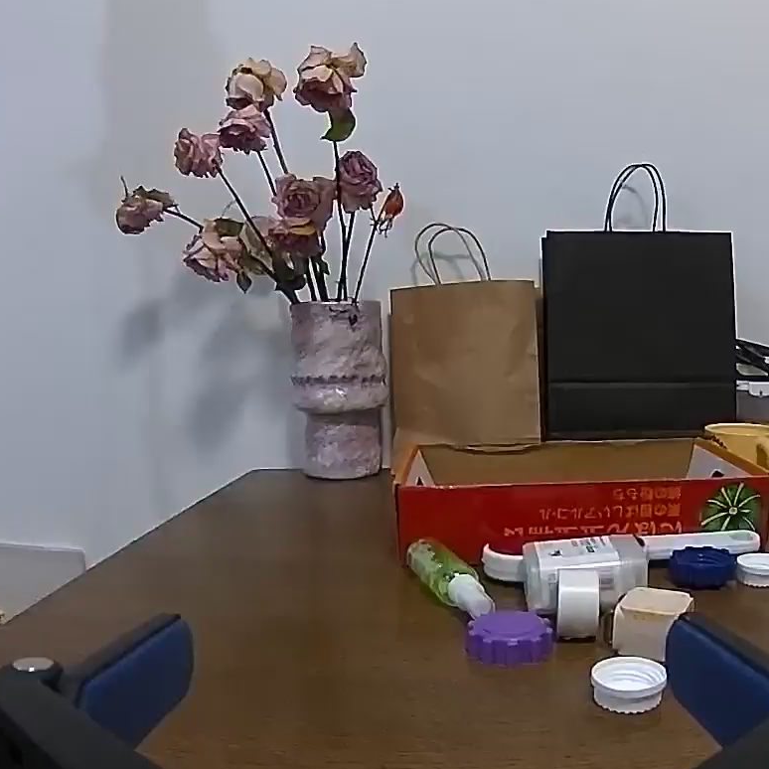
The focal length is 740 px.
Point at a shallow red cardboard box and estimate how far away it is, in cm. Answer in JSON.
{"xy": [471, 502], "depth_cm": 59.8}
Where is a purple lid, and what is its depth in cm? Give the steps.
Location: (498, 636)
Endpoints: (465, 638), (552, 638)
Size in pixels = 552 - 465 = 87 px
True size: about 5.3 cm
Distance = focal length * true size / size in pixels = 740 * 5.3 / 87 = 45.1 cm
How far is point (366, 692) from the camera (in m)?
0.40
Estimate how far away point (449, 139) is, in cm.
101.3
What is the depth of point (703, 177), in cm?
98.3
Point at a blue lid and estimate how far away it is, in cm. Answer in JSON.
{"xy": [696, 569], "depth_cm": 52.6}
